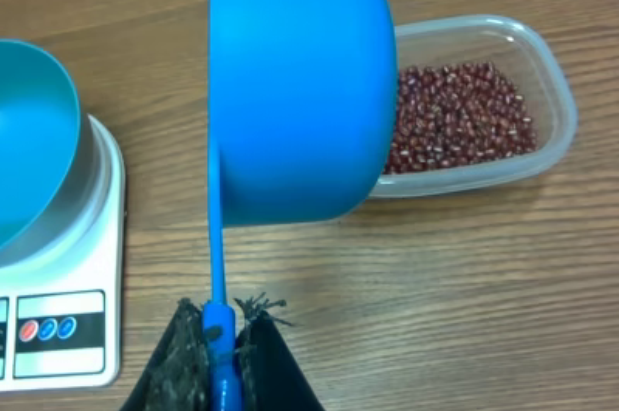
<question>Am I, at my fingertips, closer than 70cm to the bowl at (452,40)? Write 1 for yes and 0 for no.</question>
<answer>1</answer>
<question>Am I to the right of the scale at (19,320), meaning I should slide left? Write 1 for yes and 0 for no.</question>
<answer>1</answer>
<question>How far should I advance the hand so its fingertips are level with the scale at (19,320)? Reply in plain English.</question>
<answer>Looking down the gripper's axis, the fingertips are behind the scale at (19,320) by 0.203m.</answer>
